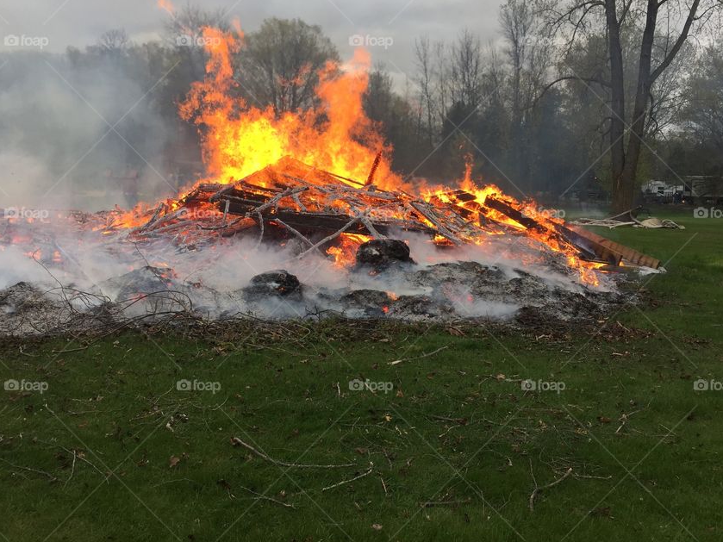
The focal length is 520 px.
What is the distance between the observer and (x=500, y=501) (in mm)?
4308

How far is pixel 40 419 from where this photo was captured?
5.29 metres

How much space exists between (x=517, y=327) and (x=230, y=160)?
12.2 metres

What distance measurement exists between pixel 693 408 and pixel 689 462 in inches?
53.4

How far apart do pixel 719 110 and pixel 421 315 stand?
6049 cm

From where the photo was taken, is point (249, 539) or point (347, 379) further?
point (347, 379)

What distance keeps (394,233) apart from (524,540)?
8.53 m

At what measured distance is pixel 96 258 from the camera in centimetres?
1014

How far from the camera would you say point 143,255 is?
34.5 ft

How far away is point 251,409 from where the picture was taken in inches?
222

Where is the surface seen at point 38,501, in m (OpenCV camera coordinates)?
(-2.57, 1.83, 4.10)

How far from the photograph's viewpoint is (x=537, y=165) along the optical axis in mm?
49310

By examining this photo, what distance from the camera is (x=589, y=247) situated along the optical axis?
46.3 ft

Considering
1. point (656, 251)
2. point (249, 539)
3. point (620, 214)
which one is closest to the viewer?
point (249, 539)

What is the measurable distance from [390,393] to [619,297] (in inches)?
268

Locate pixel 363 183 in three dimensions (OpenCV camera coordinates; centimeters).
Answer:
(5, -260, 1544)

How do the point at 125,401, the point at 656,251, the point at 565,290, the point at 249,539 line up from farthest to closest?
the point at 656,251, the point at 565,290, the point at 125,401, the point at 249,539

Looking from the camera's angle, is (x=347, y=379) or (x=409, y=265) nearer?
(x=347, y=379)

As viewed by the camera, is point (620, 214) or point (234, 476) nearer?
point (234, 476)

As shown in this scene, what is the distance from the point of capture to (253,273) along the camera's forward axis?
9871 mm

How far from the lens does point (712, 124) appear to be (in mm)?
55683

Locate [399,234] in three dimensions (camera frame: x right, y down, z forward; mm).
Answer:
(867, -834, 11913)

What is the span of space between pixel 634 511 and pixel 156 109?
116ft
